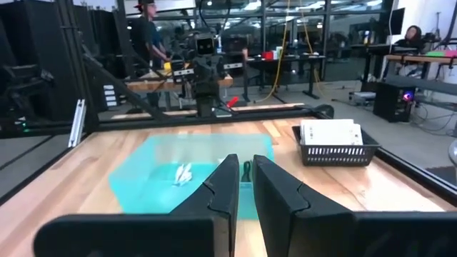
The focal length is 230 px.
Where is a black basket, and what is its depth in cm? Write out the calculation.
Pixel: (319, 155)
Edges: (298, 145), (374, 151)
Size in the image = sqrt((374 - 298)^2 + (151 - 145)^2) = 76 px
Real size: about 14.3 cm
Depth = focal length * real size / size in the image = 230 * 14.3 / 76 = 43.3 cm
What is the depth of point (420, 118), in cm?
300.0
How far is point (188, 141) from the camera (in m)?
0.493
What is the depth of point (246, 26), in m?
4.263
